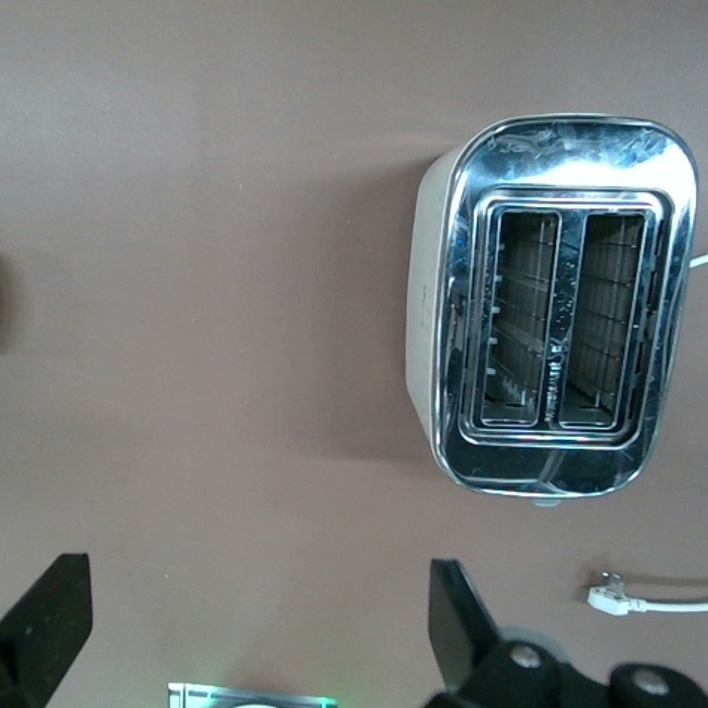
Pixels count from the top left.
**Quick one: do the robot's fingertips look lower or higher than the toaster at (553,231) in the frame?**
In the frame, the robot's fingertips appear lower than the toaster at (553,231).

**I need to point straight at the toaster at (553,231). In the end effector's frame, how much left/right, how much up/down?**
You'd move 17.1 centimeters to the right and 11.7 centimeters up.

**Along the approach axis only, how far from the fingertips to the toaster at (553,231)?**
21.3 centimeters in the pointing direction.

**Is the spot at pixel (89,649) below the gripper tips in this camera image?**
Yes.

